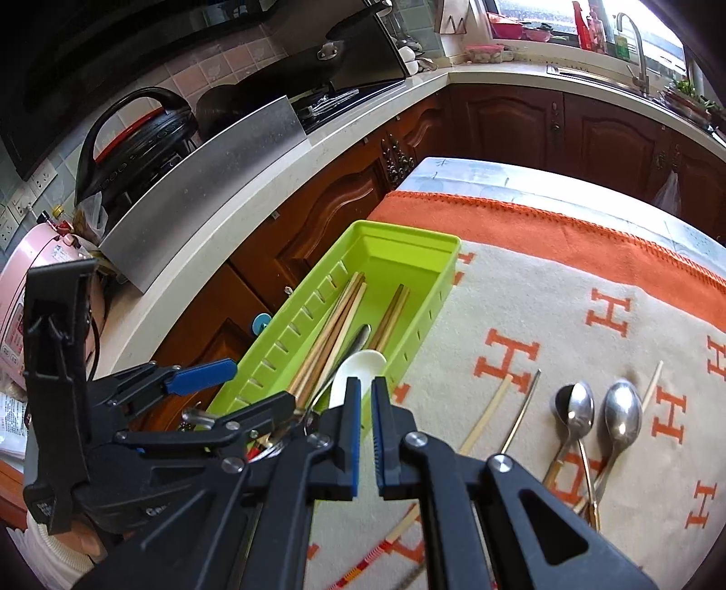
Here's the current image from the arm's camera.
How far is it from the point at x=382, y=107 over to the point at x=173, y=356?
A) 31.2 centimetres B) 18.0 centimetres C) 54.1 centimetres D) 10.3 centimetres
C

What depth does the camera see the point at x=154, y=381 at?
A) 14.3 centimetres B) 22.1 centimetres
A

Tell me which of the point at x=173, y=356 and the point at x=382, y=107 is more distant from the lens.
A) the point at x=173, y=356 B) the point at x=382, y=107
B

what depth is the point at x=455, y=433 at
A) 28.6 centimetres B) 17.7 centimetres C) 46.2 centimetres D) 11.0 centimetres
B

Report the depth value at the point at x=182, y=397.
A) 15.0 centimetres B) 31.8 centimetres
B

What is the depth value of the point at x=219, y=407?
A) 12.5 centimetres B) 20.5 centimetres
B

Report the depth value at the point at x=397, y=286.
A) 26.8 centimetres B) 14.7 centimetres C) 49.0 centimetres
A

